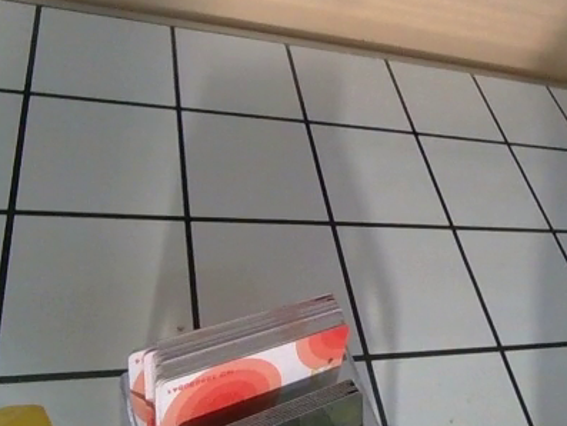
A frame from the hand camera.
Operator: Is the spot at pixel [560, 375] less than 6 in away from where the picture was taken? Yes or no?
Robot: No
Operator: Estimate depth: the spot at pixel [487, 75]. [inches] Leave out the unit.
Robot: 22.9
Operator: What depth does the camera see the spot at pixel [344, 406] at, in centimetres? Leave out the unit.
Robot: 24.8
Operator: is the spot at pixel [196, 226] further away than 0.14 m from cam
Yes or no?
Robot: Yes
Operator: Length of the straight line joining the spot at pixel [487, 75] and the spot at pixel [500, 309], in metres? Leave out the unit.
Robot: 0.295
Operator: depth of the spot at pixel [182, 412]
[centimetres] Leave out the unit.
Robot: 22.3
